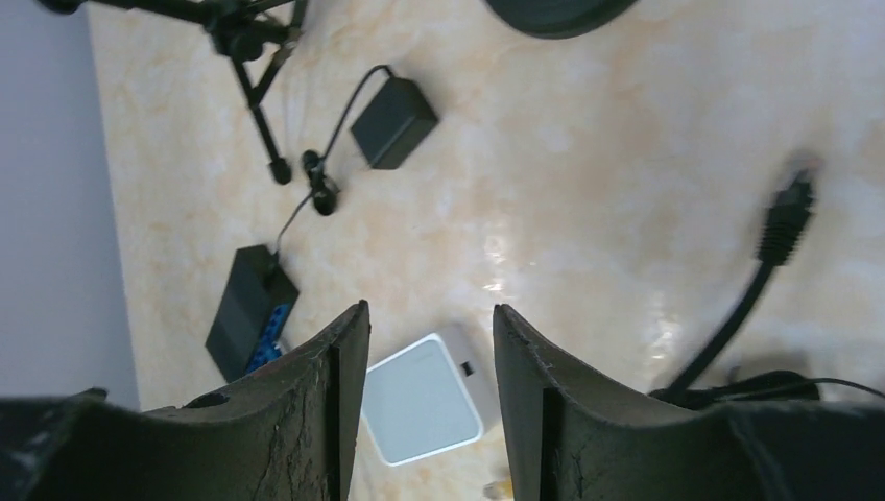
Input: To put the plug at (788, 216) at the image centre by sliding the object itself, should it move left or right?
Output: Left.
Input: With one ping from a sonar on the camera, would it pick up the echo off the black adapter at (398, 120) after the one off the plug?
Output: Yes.
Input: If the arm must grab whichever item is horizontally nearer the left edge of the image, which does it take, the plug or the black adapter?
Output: The black adapter.
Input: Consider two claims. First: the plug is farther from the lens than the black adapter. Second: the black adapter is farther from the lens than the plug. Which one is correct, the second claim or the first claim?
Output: The second claim.
